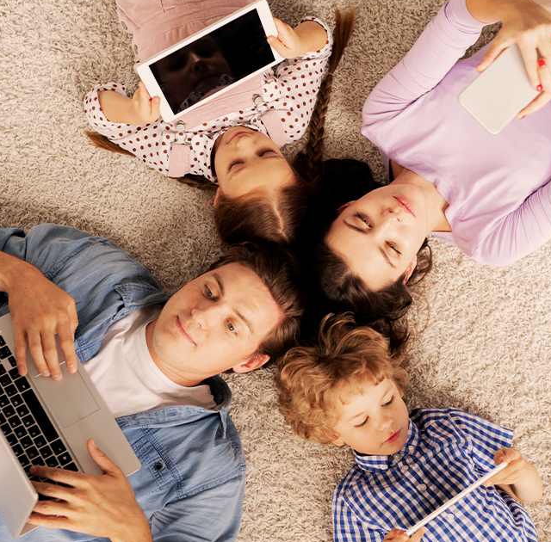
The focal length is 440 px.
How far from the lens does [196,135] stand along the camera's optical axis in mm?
1222

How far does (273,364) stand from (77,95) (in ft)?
3.13

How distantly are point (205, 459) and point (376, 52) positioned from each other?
1.22 meters

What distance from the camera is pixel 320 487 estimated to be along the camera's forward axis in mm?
1238

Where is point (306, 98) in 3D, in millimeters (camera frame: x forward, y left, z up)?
(1235, -87, 480)

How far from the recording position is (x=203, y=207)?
1.31 metres

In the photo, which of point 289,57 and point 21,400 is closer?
point 21,400

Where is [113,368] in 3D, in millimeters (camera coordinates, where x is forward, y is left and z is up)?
(1091, 402, -242)

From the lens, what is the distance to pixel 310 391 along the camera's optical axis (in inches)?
43.0

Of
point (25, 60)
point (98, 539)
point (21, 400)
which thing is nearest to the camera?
point (21, 400)

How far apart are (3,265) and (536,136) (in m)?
1.30

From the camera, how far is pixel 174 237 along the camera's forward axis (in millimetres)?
1297

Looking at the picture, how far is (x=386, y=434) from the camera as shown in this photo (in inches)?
43.2

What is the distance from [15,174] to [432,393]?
52.8 inches

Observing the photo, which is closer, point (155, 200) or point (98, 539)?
point (98, 539)

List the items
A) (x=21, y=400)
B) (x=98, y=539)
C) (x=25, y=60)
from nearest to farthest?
(x=21, y=400), (x=98, y=539), (x=25, y=60)

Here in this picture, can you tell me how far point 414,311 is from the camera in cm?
128

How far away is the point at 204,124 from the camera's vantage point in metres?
1.21

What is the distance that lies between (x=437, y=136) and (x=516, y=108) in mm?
363

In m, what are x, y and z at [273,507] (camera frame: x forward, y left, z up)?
(1.23, 0.01, -0.66)

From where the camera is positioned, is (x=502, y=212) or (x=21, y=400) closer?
(x=21, y=400)

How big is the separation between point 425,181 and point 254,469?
92 centimetres

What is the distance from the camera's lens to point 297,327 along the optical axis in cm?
114
